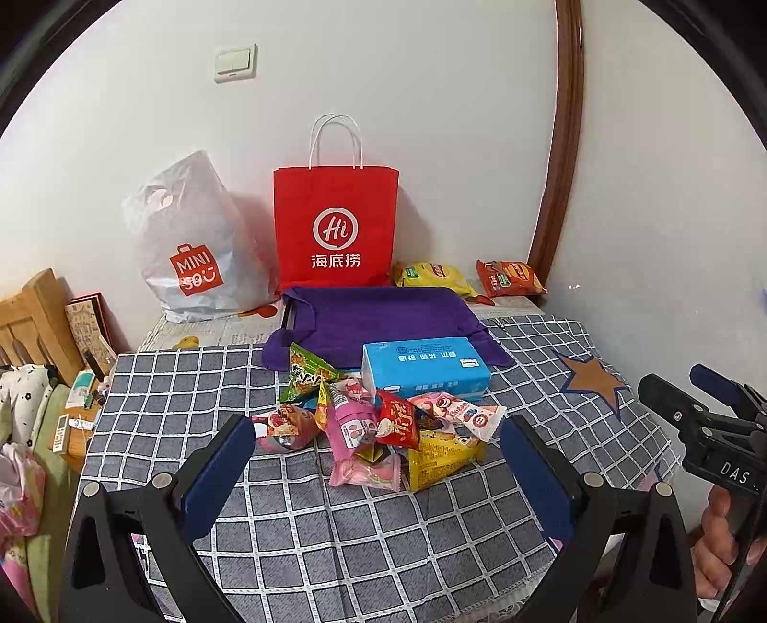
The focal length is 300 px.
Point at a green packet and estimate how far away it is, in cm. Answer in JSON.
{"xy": [307, 374], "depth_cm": 35.1}
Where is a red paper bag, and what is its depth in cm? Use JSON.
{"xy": [336, 230], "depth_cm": 52.7}
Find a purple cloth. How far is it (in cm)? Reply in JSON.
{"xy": [379, 317], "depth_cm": 55.6}
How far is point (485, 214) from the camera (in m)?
0.676
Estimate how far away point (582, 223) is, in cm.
58.7
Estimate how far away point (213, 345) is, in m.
0.452
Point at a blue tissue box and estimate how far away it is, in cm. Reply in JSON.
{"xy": [424, 367], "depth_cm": 36.1}
